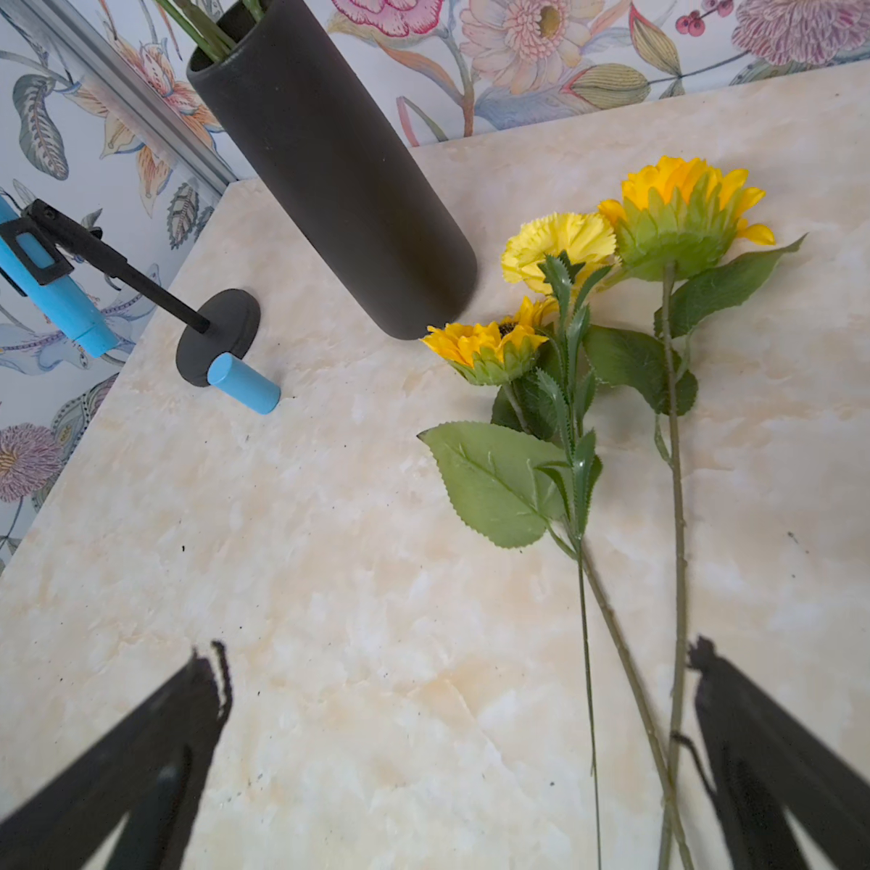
Across and up/down, how far is the thin green stem @ (667, 285) from where the TCP is pointing?
Adjust 12.3 cm to the right and 2.5 cm up.
Is the TCP nearer the short blue cylinder @ (232, 375) or the vase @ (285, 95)?
I'd say the vase.
How far to go forward till I'm level with the thin green stem @ (667, 285)?
22.7 cm from the fingertips.
